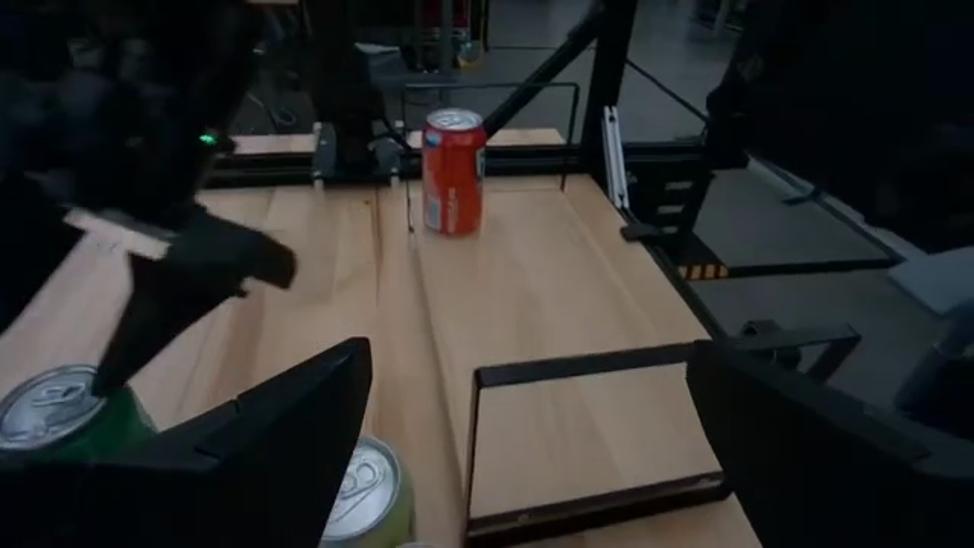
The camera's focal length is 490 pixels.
Input: If the picture were rotated 270 degrees clockwise, would the red can at x=454, y=136 appear below or above the green can at x=63, y=425?
Output: above
Input: Suppose the red can at x=454, y=136 gets towed away from the green can at x=63, y=425. Which side of the red can at x=454, y=136 is at the back, left or right?
Output: left
